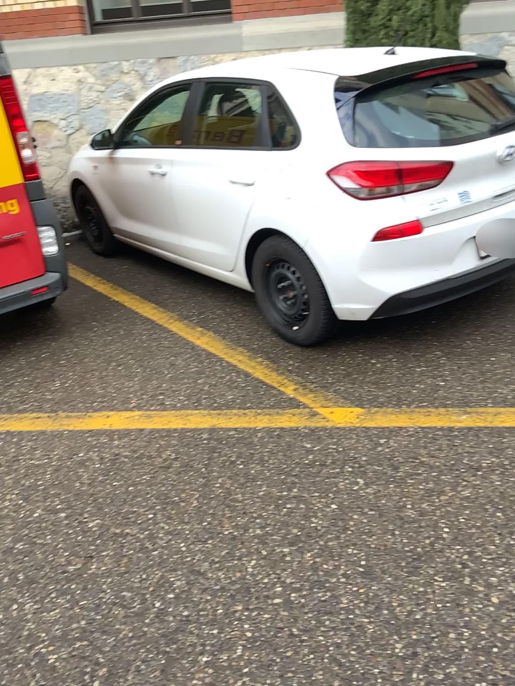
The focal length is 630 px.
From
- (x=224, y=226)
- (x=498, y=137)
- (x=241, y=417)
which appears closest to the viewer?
(x=241, y=417)

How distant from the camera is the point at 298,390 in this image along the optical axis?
120 inches

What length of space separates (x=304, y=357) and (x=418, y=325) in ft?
2.30

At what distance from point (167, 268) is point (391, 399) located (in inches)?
99.7

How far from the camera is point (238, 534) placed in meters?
2.21

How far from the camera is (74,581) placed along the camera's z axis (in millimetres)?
2087

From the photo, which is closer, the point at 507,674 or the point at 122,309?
the point at 507,674

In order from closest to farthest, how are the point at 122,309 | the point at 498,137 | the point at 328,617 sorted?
the point at 328,617 → the point at 498,137 → the point at 122,309

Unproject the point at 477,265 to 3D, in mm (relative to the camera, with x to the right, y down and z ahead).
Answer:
(1084, -382, 3099)

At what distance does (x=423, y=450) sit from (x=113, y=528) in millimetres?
1228

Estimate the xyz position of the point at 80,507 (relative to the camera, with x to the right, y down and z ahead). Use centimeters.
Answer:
(-67, 62, 242)

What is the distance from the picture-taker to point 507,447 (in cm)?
247

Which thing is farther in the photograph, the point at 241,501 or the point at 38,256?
the point at 38,256

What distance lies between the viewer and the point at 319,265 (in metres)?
3.09

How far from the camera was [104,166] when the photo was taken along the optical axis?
4724mm

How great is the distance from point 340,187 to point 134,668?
2.12 meters

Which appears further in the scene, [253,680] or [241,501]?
[241,501]

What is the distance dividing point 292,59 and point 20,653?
2958 mm

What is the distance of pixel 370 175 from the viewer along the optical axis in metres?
2.89

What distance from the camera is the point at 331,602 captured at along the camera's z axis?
1.90m

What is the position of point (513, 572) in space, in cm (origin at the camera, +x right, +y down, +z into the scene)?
(78, 70, 193)

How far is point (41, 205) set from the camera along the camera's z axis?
3.67 m

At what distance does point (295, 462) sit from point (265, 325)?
4.32 ft
